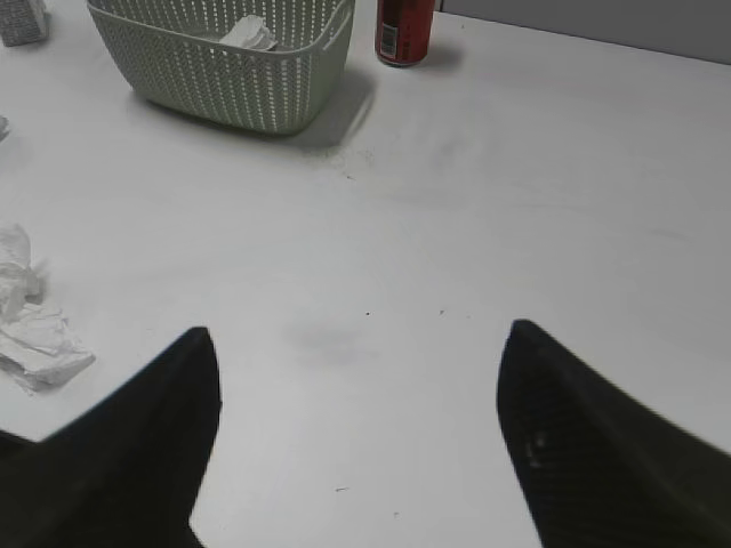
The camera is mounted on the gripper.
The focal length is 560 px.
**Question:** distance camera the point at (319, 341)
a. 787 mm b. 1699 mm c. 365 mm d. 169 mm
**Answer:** c

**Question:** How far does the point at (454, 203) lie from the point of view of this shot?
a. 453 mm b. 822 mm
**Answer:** a

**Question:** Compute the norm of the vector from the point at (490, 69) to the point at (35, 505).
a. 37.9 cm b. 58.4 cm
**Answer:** b

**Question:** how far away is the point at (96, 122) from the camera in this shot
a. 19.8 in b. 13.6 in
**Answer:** a

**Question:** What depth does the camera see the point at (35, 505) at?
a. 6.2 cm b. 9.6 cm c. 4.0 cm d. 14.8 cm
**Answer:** a

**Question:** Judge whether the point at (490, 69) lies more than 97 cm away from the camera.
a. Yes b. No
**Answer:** b

